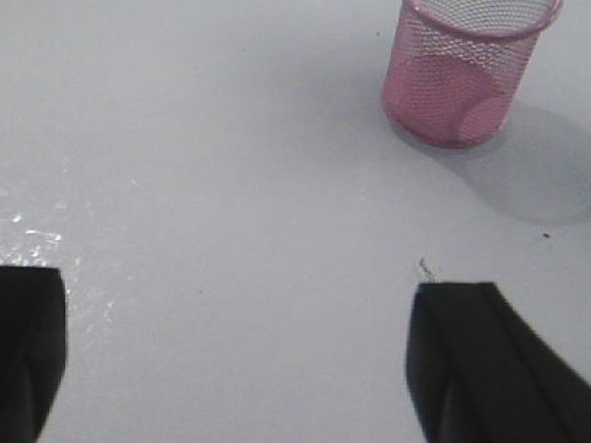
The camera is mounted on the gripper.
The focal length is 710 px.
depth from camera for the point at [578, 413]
around 3.3 inches
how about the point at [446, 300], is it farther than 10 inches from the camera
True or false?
false
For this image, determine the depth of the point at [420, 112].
around 17.3 inches
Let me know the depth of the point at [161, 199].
around 16.8 inches
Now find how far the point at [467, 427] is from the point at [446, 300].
around 0.9 inches
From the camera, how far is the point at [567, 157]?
around 18.0 inches
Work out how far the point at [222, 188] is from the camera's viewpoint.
around 17.0 inches
